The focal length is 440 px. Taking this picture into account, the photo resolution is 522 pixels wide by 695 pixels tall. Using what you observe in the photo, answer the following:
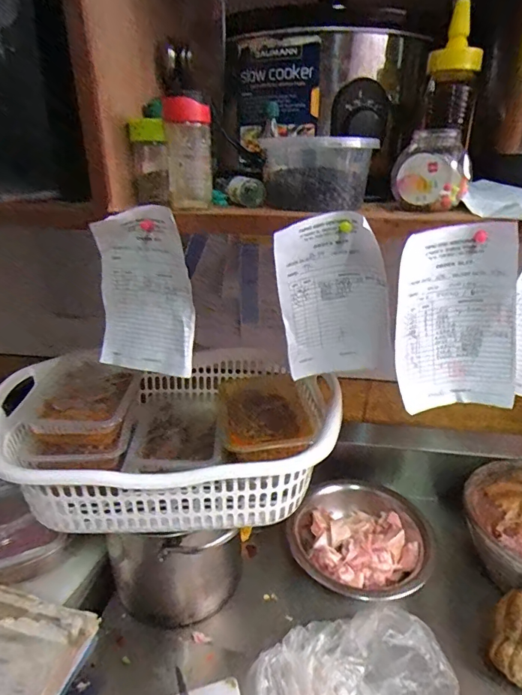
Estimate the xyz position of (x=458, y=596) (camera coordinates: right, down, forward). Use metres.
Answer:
(0.344, 0.434, 0.762)

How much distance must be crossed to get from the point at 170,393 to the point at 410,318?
543 millimetres

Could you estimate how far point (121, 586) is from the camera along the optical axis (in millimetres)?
678

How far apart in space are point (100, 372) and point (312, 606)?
1.606 ft

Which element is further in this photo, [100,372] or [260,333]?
[260,333]

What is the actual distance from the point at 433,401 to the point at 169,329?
0.26 m

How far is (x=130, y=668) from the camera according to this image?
2.072 feet

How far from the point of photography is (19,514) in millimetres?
693

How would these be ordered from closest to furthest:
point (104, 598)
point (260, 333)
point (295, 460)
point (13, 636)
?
point (295, 460) → point (13, 636) → point (104, 598) → point (260, 333)

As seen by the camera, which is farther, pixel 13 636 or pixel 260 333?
pixel 260 333

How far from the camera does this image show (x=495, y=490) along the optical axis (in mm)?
758

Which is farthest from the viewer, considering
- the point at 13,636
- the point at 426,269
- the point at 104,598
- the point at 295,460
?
the point at 104,598

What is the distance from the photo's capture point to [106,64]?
1.334 ft

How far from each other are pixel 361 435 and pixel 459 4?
0.72 meters

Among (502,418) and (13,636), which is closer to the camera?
(13,636)

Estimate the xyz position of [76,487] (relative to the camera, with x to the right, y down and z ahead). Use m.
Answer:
(-0.208, 0.158, 0.492)

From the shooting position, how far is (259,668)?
58.0 centimetres

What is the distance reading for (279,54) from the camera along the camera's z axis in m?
0.47

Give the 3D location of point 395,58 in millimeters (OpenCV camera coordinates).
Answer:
(160, -345, 521)

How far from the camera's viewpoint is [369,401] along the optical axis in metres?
0.89

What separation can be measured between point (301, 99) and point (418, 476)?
756 mm

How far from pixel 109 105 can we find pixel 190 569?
0.59 meters

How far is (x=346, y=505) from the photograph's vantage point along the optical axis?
0.83 m
